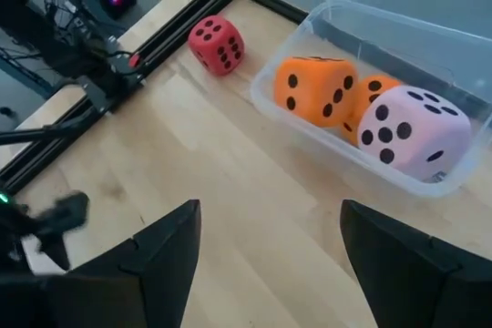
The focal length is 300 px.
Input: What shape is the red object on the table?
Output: A cube with rounded corners
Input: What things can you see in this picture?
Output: I can see a red die on a wooden table, a clear plastic container holding two orange dice and a pale pink one, black gripper fingers, and some dark equipment and cables on the left.
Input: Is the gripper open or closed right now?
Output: The gripper is open, with a wide gap between its two black fingers.
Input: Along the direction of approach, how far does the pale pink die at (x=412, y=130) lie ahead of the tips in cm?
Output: 18.5
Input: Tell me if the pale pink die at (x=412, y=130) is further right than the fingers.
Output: yes
